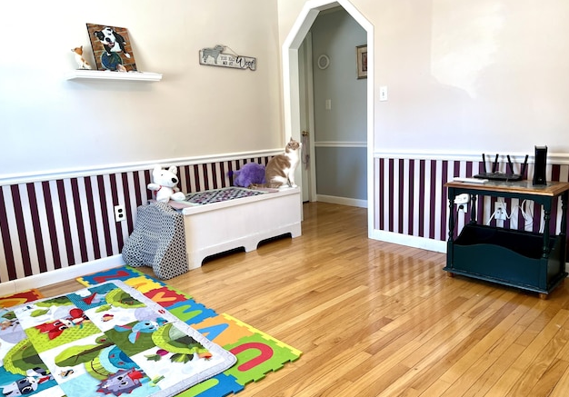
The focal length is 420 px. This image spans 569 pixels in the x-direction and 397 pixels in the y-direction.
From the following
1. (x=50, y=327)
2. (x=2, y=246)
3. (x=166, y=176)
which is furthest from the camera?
(x=166, y=176)

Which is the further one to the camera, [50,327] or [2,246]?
[2,246]

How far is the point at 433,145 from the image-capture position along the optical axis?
123 inches

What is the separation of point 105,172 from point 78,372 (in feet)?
5.35

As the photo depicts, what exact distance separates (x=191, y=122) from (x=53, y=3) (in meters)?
1.24

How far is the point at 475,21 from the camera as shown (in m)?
2.79

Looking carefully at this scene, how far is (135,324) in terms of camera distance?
2.16 meters

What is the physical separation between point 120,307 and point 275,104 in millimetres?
2511

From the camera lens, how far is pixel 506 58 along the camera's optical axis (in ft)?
8.80

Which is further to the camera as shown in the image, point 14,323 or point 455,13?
point 455,13

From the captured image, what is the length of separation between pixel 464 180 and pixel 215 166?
6.72 ft

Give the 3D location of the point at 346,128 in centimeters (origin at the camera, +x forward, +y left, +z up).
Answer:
(490, -73, 82)

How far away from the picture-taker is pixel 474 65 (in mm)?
2831

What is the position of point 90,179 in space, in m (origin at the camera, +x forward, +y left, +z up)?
(2.96, 1.38, 0.14)

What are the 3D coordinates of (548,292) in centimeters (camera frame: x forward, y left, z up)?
(228, -144, -51)

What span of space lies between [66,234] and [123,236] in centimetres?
41

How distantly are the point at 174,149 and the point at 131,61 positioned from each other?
28.8 inches

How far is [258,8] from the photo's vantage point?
3895 millimetres

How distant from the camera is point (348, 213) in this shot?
15.2ft

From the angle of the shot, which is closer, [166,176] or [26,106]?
[26,106]

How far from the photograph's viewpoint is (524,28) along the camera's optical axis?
2590 mm

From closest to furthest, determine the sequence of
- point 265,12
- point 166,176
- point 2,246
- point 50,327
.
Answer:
point 50,327, point 2,246, point 166,176, point 265,12

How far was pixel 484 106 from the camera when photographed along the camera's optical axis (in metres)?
2.82
